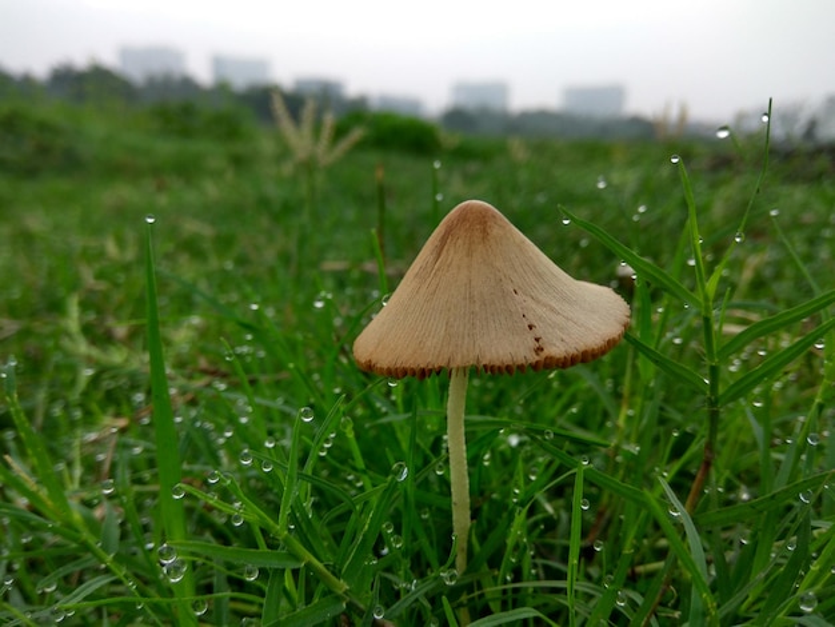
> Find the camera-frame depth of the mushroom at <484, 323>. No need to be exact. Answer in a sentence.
That's 5in.
